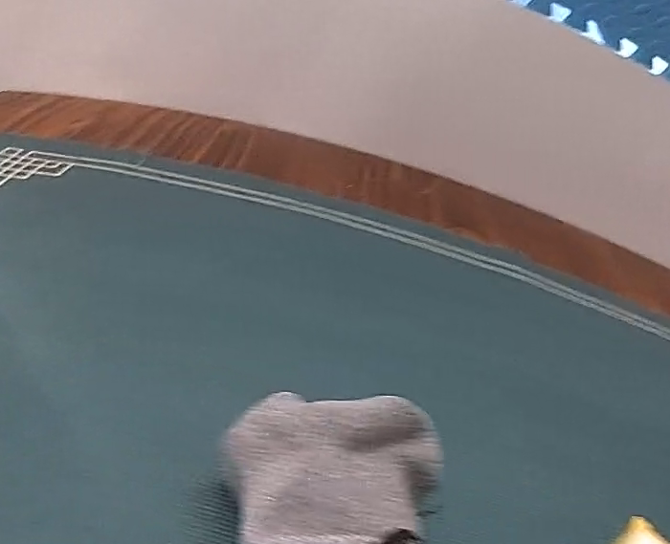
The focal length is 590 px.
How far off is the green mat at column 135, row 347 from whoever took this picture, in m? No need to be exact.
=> The depth is 0.27m.
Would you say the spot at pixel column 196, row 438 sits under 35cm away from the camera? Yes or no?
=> Yes.
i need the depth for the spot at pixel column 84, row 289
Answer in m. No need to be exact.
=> 0.31m, roughly.
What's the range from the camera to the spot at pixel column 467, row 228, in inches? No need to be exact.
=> Depth: 22in.
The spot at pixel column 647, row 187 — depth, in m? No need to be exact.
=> Somewhere near 0.67m.
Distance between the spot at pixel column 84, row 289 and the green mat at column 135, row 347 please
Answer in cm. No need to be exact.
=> Best guess: 6cm.
